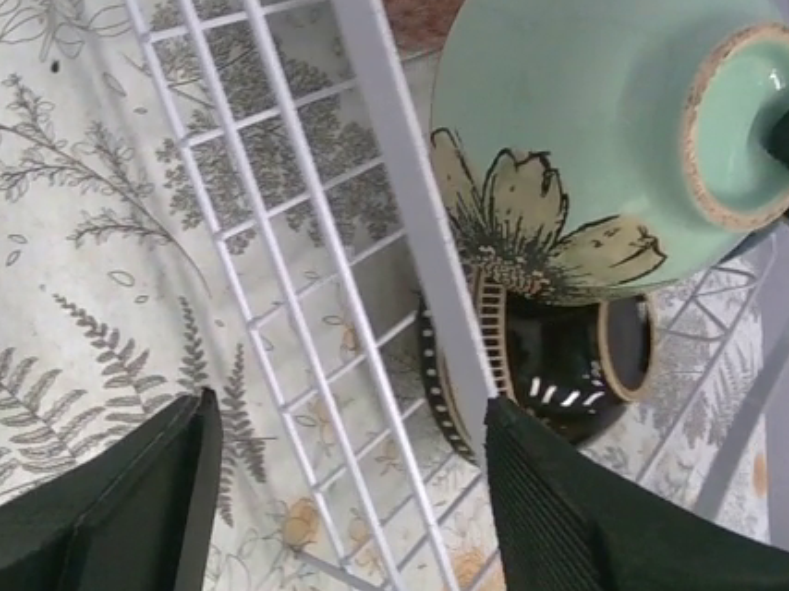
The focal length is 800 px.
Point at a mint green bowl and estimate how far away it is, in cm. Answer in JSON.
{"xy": [623, 72], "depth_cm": 19.4}
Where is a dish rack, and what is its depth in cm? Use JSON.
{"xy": [379, 84], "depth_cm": 15.9}
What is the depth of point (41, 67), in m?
0.225
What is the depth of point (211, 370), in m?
0.265
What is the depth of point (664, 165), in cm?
19.4
